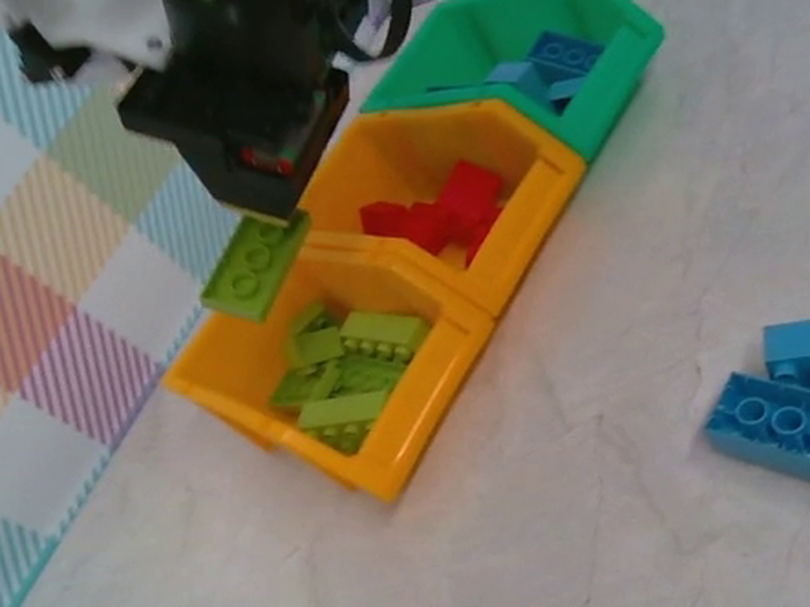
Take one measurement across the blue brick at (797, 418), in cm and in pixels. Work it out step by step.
True span ≈ 3.6 cm
Endpoints: (783, 472), (806, 389)
Span in pixels = sqrt((806 - 783)^2 + (472 - 389)^2) = 86 px
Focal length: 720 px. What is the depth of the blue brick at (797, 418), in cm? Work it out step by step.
Distance = focal length * true span / span in pixels = 720 * 3.6 / 86 = 30.1 cm
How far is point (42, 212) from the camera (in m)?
0.575
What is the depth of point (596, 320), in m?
0.408
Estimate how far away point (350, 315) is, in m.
0.468
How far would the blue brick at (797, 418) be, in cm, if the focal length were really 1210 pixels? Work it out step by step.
Distance = focal length * true span / span in pixels = 1210 * 3.6 / 86 = 50.7 cm
